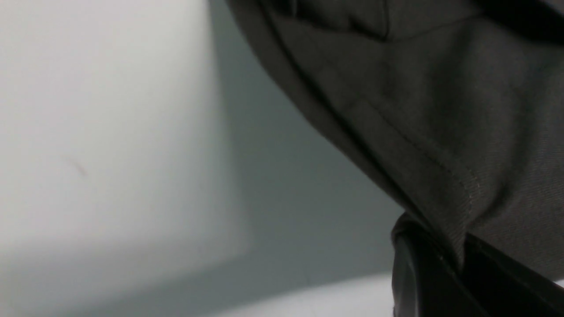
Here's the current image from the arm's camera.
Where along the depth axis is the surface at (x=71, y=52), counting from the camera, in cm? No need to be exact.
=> 18 cm.
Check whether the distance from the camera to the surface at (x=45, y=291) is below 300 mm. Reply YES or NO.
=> YES
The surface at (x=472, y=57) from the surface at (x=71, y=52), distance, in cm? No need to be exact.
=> Roughly 19 cm in a straight line.
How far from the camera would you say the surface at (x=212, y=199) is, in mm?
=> It's 208 mm away.
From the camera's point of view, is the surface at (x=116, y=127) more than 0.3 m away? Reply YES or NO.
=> NO
